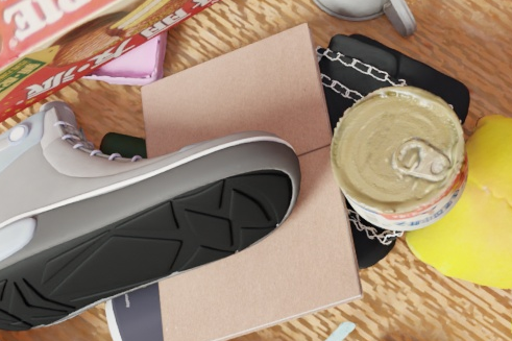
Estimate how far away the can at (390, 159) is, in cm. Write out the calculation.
Edge pixels: (398, 86), (398, 232)
True size ≈ 9.3 cm
Apparent size = 232 - 86 = 146 px
Focal length ≈ 960 px
Depth = focal length * true size / apparent size = 960 * 9.3 / 146 = 61.2 cm
